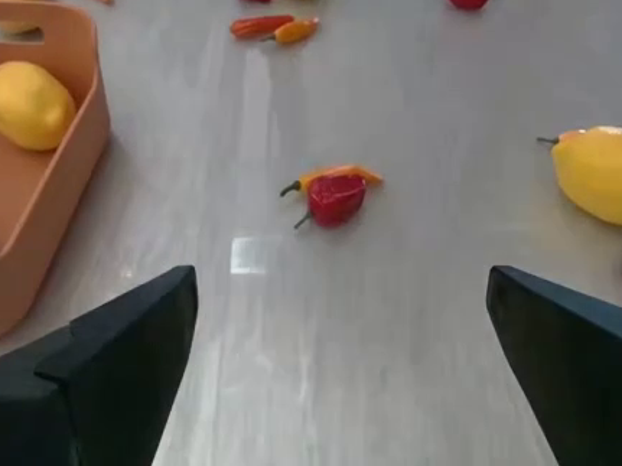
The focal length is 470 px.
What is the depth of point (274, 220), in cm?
28.3
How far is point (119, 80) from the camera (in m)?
0.365
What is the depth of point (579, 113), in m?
0.336
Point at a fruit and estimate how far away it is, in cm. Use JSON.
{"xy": [25, 100], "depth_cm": 28.0}
